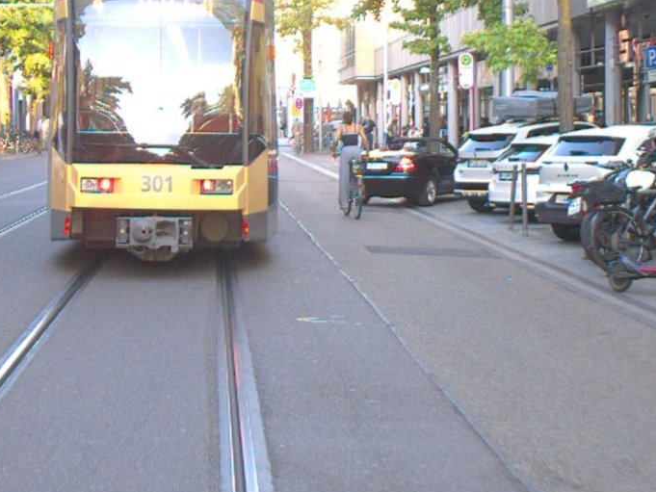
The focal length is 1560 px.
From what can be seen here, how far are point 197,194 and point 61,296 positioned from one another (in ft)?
6.26

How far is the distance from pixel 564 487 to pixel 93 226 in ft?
32.6

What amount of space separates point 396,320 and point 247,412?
4.20 m

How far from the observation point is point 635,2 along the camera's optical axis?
34.9m

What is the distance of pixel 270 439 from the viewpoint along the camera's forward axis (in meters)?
7.75

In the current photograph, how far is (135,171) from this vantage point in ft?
50.1

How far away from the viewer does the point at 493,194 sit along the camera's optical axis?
26.6 m

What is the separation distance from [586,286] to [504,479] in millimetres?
9576

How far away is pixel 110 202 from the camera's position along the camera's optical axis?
15237 mm

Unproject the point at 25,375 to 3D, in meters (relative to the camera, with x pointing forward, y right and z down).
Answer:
(9.72, -1.89, 0.76)

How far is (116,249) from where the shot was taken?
17.7 m

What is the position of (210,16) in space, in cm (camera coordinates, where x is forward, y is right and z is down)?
(1593, -121, -226)

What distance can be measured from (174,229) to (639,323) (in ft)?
15.1

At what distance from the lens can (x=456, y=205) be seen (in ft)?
104

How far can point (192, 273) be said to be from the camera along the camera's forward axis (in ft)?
52.6

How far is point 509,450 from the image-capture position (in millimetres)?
7738

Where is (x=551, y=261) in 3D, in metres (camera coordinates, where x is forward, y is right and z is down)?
(19.50, 2.77, 0.17)

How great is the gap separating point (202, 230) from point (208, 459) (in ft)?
28.8
